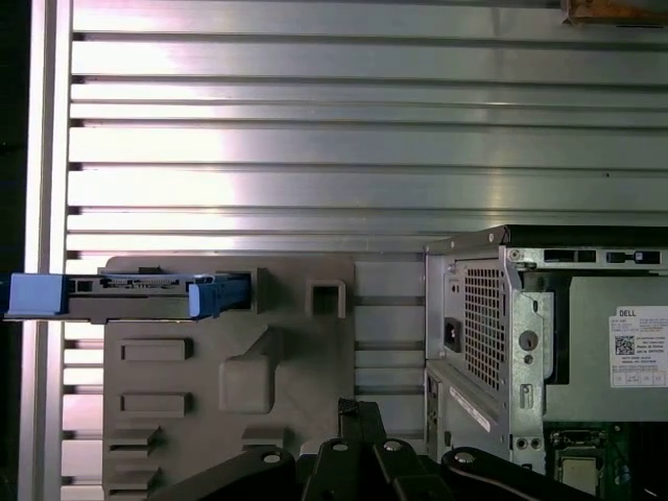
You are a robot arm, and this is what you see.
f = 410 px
[request] Distance of point (566, 392) from the lens?
[reply] About 0.213 m
[request] Does point (293, 215) lie beyond 0.18 m of the camera?
[reply] Yes
[request] Work out how far point (375, 342) is from the camera's viewpoint.
[reply] About 0.370 m
